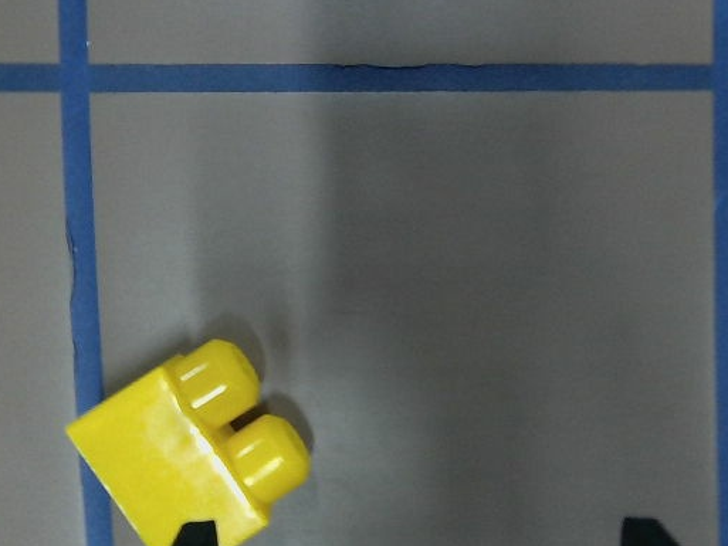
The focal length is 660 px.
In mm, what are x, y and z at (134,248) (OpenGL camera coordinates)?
(-83, 9, -239)

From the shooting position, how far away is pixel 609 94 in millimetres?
241

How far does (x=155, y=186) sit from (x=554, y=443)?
17.4 cm

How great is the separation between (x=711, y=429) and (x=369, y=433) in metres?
0.130

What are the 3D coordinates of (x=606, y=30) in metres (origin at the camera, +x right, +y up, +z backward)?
(0.088, 0.088, -0.239)

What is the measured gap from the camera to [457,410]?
0.242m

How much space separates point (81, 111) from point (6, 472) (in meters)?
0.134

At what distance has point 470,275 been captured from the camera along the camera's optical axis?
0.241 meters

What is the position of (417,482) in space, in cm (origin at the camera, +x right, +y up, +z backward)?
(2.0, -7.8, -24.2)

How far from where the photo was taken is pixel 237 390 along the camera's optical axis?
216 millimetres

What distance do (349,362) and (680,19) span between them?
17.4 cm

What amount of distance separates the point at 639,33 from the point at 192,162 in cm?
16.8

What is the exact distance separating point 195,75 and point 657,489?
230 millimetres

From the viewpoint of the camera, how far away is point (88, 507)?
239 millimetres

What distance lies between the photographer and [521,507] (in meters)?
0.244

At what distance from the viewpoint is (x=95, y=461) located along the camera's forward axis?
21.3cm

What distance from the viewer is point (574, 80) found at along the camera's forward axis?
240 mm

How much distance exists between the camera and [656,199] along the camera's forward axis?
0.243 meters
